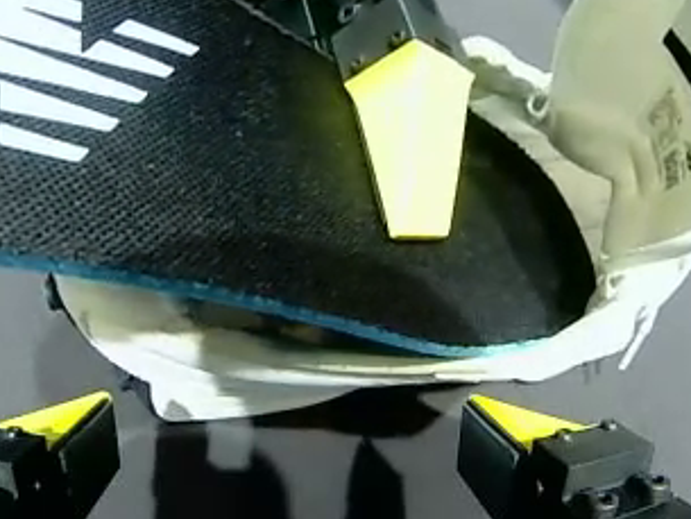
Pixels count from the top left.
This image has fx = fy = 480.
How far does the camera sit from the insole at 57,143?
Roughly 5.4 cm.
